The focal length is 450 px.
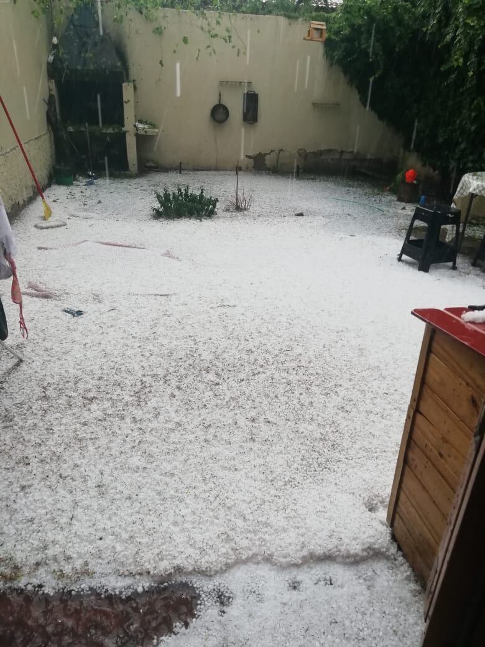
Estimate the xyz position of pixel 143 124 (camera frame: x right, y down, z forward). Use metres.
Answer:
(-1.92, -3.86, 8.69)

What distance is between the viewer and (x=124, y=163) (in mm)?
8672

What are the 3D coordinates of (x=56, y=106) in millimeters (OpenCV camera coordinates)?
(-3280, -3830, 7918)

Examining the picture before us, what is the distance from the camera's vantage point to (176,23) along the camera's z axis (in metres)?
8.50

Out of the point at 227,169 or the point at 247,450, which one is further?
the point at 227,169

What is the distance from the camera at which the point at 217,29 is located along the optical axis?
866 cm

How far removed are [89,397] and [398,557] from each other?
1743 mm

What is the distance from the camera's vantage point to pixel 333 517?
5.98ft

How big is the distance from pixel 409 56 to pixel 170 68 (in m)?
4.46

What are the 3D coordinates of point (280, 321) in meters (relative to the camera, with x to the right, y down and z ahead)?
(0.30, -0.02, 3.48)

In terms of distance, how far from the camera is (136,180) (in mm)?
8312

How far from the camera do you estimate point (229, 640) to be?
1.39 m

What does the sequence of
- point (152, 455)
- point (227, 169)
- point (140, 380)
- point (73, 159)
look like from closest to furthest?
point (152, 455)
point (140, 380)
point (73, 159)
point (227, 169)

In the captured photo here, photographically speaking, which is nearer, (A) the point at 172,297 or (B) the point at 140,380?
(B) the point at 140,380

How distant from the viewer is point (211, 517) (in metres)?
1.81

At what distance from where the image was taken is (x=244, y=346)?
10.2 feet

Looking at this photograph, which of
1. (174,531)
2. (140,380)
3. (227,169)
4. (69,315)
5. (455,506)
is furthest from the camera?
(227,169)

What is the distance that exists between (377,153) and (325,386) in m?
8.87

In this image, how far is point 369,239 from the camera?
5.62 meters

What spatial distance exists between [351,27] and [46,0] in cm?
531

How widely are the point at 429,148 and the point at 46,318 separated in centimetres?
728

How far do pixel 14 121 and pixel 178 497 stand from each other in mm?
5888

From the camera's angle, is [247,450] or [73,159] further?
[73,159]
